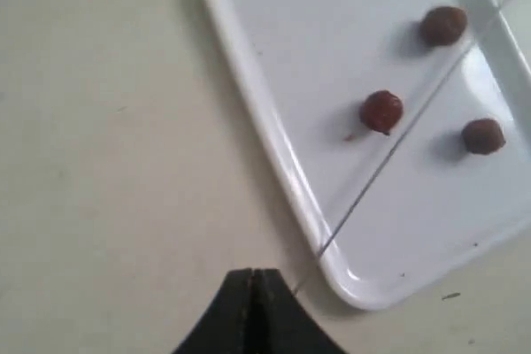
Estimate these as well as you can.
Q1. Which way, and how far, should the hand shift sideways to be centered on the tray at [308, 55], in centimeters?
A1. 4.1 centimetres to the right

Q2. To have my jaws aim straight at the tray at [308, 55], which way in my camera view: up or down?
A2. Up

Q3. What's the camera's distance to the tray at [308, 55], in centimeters?
A3. 30.3 centimetres

